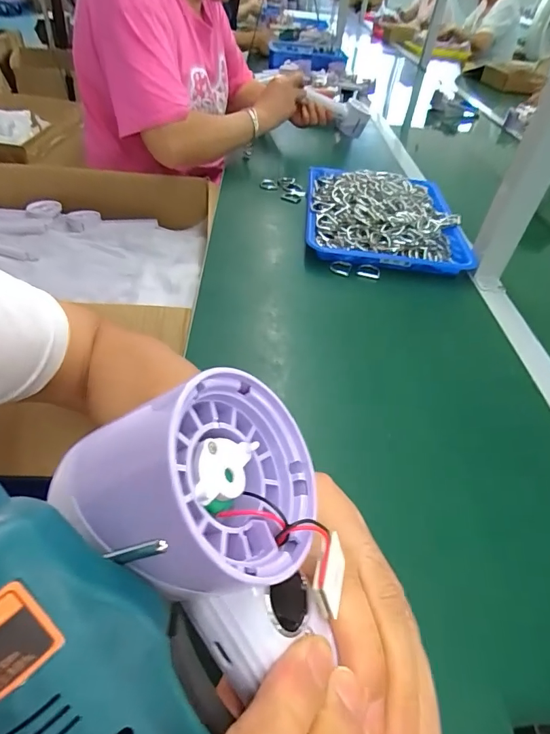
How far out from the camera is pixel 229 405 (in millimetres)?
145

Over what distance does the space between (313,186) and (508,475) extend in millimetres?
591

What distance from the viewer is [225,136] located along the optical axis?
86.1 centimetres

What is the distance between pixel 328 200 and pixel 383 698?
70.1 centimetres

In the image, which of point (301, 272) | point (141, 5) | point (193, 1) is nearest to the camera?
point (301, 272)

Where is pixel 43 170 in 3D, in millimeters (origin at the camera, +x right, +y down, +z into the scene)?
(-466, -394, 859)

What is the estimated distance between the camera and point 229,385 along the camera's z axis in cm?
13.6

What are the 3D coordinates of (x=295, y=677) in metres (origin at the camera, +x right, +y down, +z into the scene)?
(0.006, 0.085, 0.118)

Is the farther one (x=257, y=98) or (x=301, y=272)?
(x=257, y=98)

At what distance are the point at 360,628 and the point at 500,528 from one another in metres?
0.29

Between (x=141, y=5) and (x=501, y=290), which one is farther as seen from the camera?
(x=141, y=5)

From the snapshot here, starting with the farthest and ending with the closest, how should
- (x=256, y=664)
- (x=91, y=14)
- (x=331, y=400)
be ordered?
(x=91, y=14) → (x=331, y=400) → (x=256, y=664)

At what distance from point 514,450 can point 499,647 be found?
7.48 inches

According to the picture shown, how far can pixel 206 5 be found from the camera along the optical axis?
3.105ft

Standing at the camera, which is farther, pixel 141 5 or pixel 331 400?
pixel 141 5

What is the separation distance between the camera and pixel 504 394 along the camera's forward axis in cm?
47.5

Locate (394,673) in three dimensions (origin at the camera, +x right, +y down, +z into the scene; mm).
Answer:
(40, 102, 142)

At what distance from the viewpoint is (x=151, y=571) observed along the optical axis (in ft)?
0.36

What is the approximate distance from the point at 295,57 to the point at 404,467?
5.548ft

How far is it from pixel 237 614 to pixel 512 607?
29.2 centimetres

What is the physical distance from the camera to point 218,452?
0.430 ft

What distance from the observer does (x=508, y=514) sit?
1.254ft

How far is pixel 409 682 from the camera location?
0.472ft
